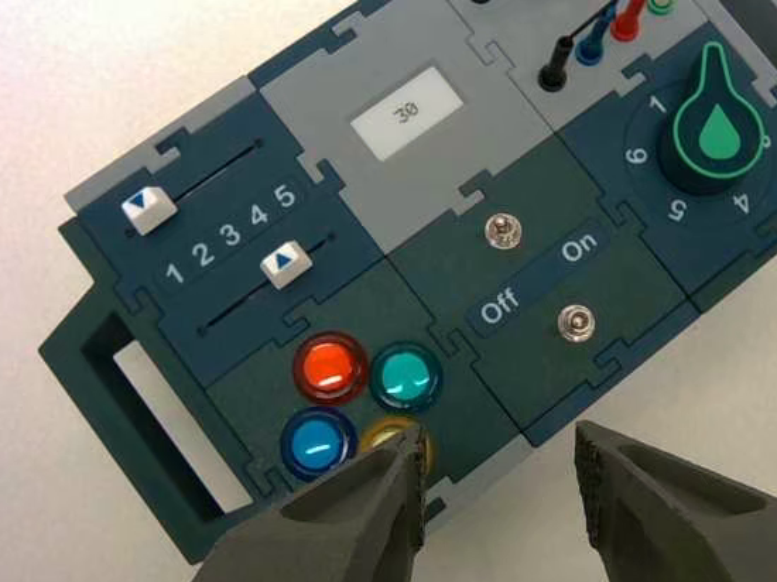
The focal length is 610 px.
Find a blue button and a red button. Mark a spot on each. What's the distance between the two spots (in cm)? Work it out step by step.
Blue button: pixel (319, 431), depth: about 26.1 cm
Red button: pixel (332, 360), depth: about 26.5 cm
Difference in the image plane: about 3.0 cm
Depth difference = 26.5 - 26.1 = 0.4 cm
Distance = sqrt(difference in the image plane^2 + depth difference^2) = sqrt(3.0^2 + 0.4^2) = 3.0 cm
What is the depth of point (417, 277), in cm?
27.7
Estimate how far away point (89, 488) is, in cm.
34.1
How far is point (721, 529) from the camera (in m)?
0.08
